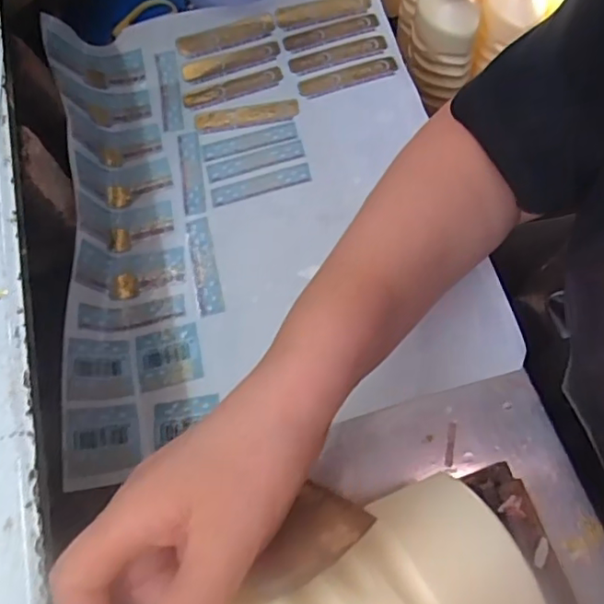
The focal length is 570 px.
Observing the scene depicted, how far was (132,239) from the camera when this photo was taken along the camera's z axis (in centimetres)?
46.8

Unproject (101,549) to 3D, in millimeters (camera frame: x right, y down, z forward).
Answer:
(-80, 99, 247)

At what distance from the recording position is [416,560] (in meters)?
0.257

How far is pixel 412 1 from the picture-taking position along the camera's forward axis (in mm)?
682

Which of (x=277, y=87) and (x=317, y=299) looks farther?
(x=277, y=87)

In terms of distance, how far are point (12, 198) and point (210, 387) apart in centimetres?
18.0

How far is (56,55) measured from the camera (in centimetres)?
47.7

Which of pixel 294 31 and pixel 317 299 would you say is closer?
pixel 317 299

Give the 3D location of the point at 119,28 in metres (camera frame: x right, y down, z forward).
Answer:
(-0.171, -0.258, 0.523)

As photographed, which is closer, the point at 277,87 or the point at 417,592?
the point at 417,592

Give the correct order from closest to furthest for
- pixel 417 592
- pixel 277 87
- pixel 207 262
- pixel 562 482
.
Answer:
pixel 417 592
pixel 562 482
pixel 207 262
pixel 277 87

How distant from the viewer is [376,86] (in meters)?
0.493

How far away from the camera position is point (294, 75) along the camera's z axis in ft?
1.649

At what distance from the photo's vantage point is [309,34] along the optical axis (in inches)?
20.25

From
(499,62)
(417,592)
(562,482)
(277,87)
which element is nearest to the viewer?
(417,592)

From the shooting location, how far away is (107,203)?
18.57 inches

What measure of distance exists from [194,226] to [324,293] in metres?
0.219

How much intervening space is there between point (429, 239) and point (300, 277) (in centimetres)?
16.0

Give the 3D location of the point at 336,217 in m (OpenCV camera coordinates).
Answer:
(0.028, -0.069, 0.456)

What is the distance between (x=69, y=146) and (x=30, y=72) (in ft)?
0.192

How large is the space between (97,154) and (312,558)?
0.372 m

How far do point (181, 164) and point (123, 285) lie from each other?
118 mm

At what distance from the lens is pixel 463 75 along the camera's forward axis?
655mm
